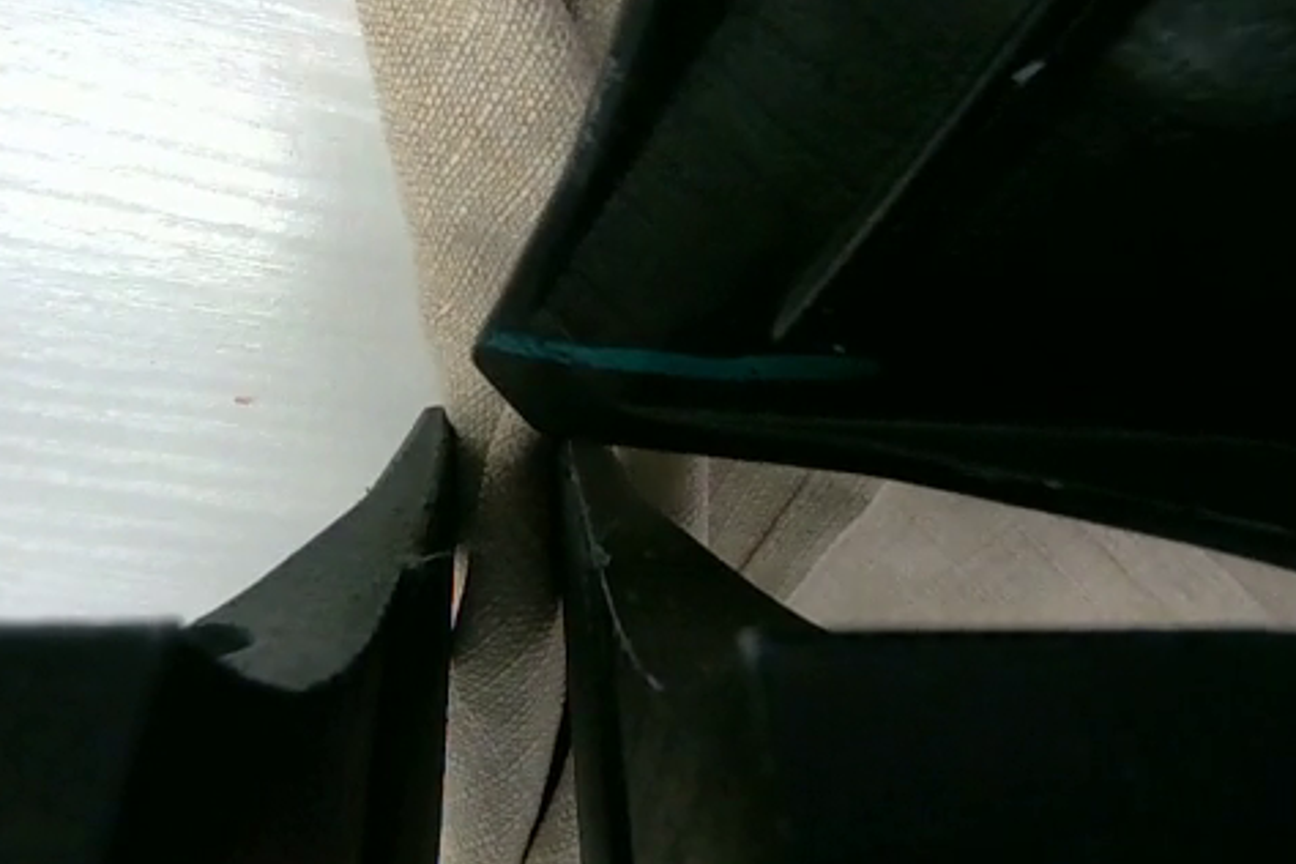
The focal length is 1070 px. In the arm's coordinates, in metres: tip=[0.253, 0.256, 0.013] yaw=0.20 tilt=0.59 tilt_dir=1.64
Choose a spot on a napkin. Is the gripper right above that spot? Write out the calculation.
Napkin: pixel (468, 77)
Where the gripper would land: (503, 449)
Error right in the picture ~ -0.005 m
Error up in the picture ~ 0.052 m
Picture right, in the arm's axes = (cos(yaw), sin(yaw)) = (cos(0.20), sin(0.20)) = (0.980, 0.199)
Picture up, in the arm's axes = (-sin(yaw), cos(yaw)) = (-0.199, 0.980)
Move = error right * picture right + error up * picture up = -0.005 * (0.980, 0.199) + 0.052 * (-0.199, 0.980) = (-0.015, 0.050) m
Goal = tip + move = (0.253, 0.256) + (-0.015, 0.050) = (0.238, 0.306) m
Length of the move = sqrt((-0.015)**2 + 0.050**2) = 0.052 m
Lined up (within 0.02 m)? 0.052 >= 0.02, so no
